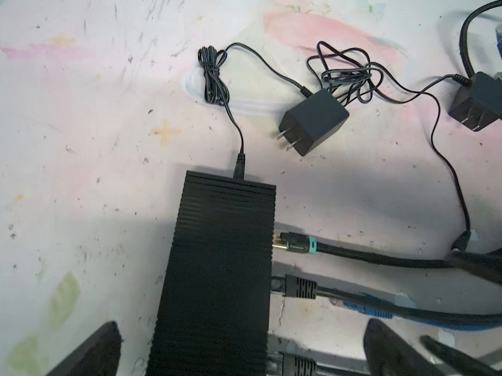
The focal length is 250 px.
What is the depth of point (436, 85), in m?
0.289
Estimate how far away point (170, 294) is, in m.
0.146
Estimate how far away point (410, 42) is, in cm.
31.4
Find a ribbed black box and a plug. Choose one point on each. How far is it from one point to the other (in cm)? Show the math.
Ribbed black box: at (209, 344), depth ~ 14.0 cm
Plug: at (317, 117), depth ~ 21.2 cm
Gap across the image ~ 16.2 cm
Depth gap = 21.2 - 14.0 = 7.2 cm
Distance = sqrt(gap across the image**2 + depth gap**2) = sqrt(16.2**2 + 7.2**2) = 17.7 cm
